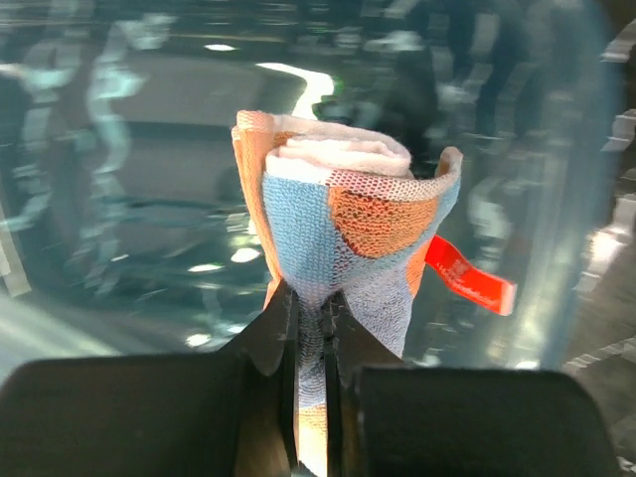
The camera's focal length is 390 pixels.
Operator: what is the distance from camera to the surface at (215, 73) minus the distance to the surface at (271, 304)
Give it in centimeters.
Robot: About 9.1 centimetres.
Operator: how much farther is the surface at (145, 27) compared to the surface at (300, 239)
Give it in centimeters.
Robot: The surface at (145, 27) is farther by 8.1 centimetres.
Operator: Need the closer of the surface at (335, 274) and the surface at (274, 30) to the camera.
Robot: The surface at (335, 274) is closest.
Operator: What's the range from the camera to the surface at (137, 258)? Give it in centimeters.
Robot: Maybe 25.4 centimetres.
Operator: Distance between the surface at (145, 27) and the surface at (335, 274) please
Give it in centimeters.
Robot: Close to 17.6 centimetres.
Operator: Please give distance of the surface at (274, 30) from the surface at (215, 73). Give it in centimeters.
Robot: About 3.9 centimetres.
Operator: Roughly how far is the surface at (300, 239) from the surface at (271, 304) in the actual scene? Give it in centimeters.
Robot: They're about 2.2 centimetres apart.
